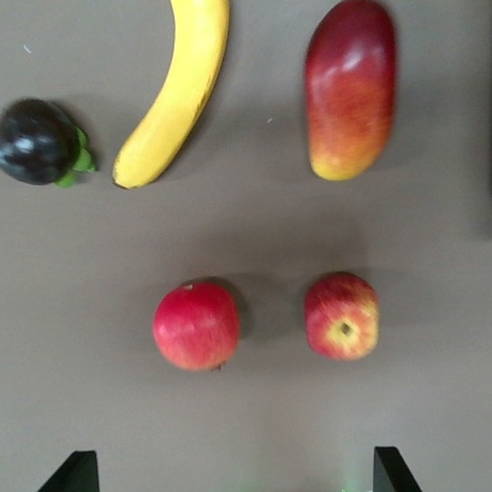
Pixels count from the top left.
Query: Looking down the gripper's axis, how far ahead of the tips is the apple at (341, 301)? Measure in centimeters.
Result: About 22.5 cm
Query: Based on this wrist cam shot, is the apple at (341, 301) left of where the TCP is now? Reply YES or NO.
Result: NO
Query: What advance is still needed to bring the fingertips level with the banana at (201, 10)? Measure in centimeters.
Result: About 16.0 cm
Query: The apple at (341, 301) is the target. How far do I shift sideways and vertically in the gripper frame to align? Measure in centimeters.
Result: Right 7.0 cm, up 2.8 cm
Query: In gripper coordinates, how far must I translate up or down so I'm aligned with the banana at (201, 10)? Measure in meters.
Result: Up 0.228 m
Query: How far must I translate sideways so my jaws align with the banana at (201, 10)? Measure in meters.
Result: Left 0.034 m
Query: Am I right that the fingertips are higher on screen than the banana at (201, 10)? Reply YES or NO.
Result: NO
